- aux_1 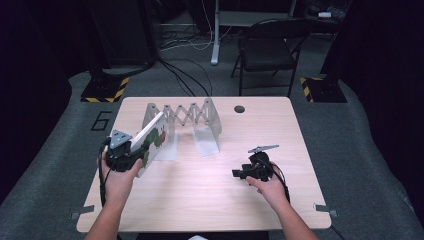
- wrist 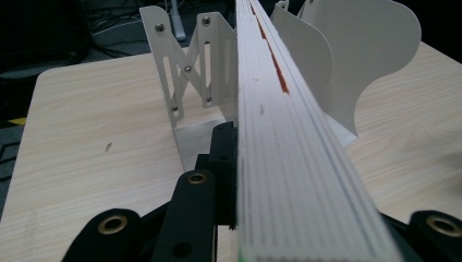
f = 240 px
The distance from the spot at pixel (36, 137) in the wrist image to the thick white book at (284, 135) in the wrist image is 38 cm.
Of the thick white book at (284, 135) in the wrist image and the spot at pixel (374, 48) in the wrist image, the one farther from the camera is the spot at pixel (374, 48) in the wrist image.
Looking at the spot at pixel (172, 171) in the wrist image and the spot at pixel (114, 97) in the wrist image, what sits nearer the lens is the spot at pixel (172, 171) in the wrist image.
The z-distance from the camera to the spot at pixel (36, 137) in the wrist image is 32 cm.
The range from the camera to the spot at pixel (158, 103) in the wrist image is 38 cm.
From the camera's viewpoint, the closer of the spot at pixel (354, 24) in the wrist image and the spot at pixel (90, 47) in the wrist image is the spot at pixel (354, 24) in the wrist image.
